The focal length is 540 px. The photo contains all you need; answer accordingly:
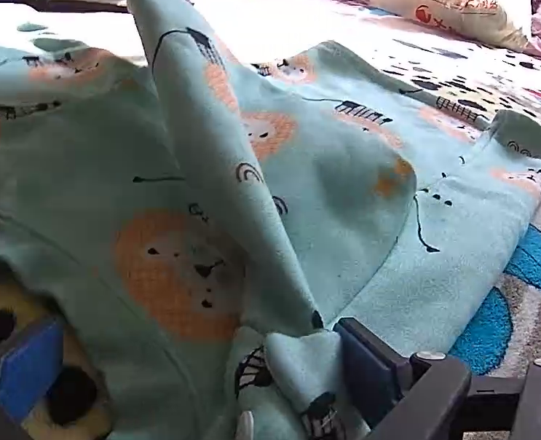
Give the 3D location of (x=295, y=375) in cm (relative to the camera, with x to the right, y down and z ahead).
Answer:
(0.7, 3.9, 13.3)

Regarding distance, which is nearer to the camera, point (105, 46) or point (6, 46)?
point (6, 46)

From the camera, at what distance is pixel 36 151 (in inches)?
9.18

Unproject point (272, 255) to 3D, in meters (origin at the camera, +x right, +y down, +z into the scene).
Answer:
(0.001, 0.011, 0.173)

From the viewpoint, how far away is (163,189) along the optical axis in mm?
231

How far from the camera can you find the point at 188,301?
0.596 ft

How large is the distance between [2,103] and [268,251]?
0.624ft

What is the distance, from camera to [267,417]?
0.430 feet

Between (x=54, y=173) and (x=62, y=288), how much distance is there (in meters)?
0.07

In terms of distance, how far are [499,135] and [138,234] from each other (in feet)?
1.00

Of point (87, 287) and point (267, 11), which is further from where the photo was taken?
point (267, 11)

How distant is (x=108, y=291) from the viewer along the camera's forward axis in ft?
0.57

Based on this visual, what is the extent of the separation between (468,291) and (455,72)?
0.56 m

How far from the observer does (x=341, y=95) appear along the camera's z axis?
424 mm

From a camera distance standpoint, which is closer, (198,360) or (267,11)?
(198,360)

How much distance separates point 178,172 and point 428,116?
25.0 cm

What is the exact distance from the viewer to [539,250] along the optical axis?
294 millimetres

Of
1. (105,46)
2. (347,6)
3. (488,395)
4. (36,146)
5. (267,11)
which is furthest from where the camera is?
(347,6)

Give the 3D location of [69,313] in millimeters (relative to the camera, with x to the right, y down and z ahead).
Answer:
(-63, 30, 162)

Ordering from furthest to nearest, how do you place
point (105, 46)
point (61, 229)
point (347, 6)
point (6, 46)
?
point (347, 6)
point (105, 46)
point (6, 46)
point (61, 229)

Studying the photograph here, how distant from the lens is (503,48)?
110.9 cm

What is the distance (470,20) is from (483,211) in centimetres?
93.3

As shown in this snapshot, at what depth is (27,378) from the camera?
104mm
